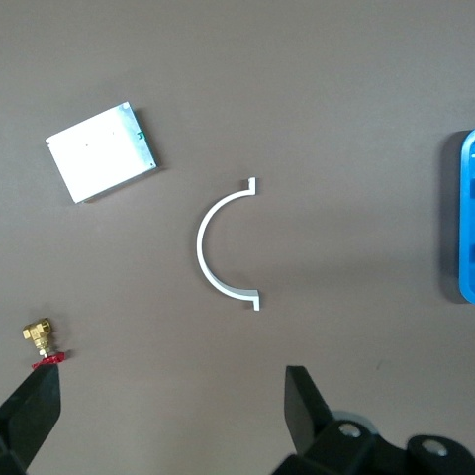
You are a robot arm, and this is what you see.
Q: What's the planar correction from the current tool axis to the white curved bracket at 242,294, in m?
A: right by 0.081 m / down by 0.054 m
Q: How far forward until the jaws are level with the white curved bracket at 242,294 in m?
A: 0.417 m
